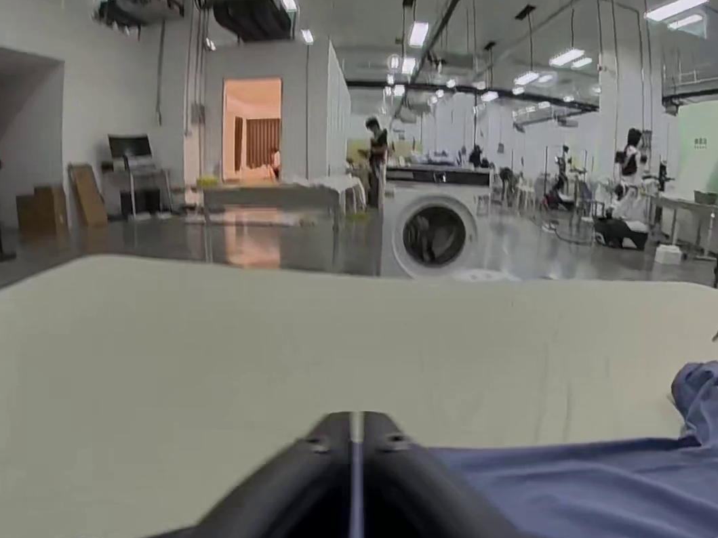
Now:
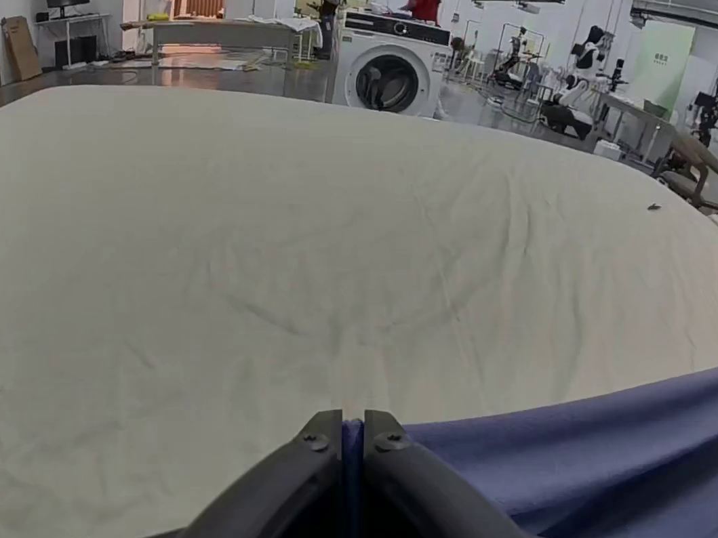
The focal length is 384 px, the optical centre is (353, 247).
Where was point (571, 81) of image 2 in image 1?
[620, 191]
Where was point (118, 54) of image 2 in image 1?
[181, 207]
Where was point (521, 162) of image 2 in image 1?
[568, 321]
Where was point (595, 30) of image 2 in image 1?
[633, 132]
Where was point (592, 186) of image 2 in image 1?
[649, 330]
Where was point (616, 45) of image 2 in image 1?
[656, 142]
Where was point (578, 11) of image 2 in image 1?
[614, 116]
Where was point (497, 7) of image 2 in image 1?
[538, 128]
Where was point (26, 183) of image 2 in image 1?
[45, 371]
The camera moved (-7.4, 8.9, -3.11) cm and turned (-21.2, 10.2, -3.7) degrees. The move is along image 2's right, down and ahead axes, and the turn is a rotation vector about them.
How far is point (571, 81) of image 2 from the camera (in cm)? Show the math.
Same point in image 1: (620, 191)
Lens distortion: too large to triangulate
Depth ~ 434.8 cm
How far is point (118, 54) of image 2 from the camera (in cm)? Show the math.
Same point in image 1: (181, 207)
Lens distortion: too large to triangulate
Depth ~ 484.3 cm
